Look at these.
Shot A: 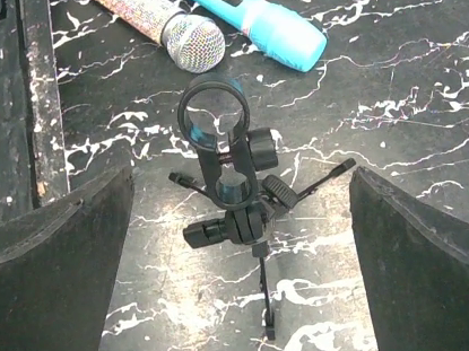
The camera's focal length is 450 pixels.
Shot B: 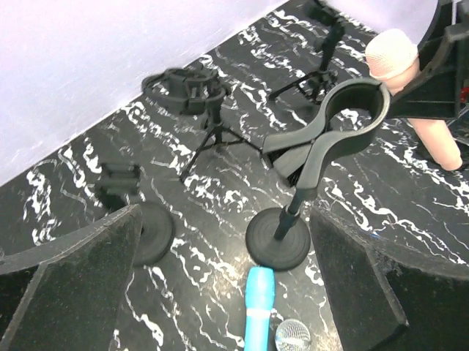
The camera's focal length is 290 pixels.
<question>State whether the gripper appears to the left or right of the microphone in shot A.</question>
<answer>Right</answer>
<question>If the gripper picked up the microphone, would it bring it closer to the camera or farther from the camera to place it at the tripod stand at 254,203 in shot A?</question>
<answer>Closer</answer>
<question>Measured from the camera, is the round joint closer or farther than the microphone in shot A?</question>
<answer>Closer</answer>
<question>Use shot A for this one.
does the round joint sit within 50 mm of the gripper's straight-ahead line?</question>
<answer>Yep</answer>
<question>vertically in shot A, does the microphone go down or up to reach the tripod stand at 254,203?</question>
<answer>Down</answer>
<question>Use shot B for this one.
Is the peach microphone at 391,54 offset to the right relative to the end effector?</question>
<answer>Yep</answer>
